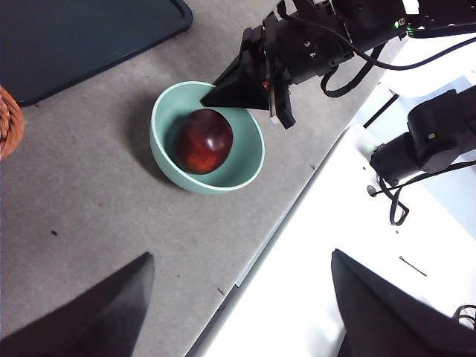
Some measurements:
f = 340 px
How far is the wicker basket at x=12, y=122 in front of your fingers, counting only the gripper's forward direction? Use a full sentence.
In the pointing direction, the distance still to close between the jaws and the wicker basket at x=12, y=122 is 134 millimeters.

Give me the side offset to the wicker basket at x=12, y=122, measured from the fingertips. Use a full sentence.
The side offset from the fingertips to the wicker basket at x=12, y=122 works out to 165 millimeters left.

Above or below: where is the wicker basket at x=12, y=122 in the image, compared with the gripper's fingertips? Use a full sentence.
In the image, the wicker basket at x=12, y=122 is above the gripper's fingertips.

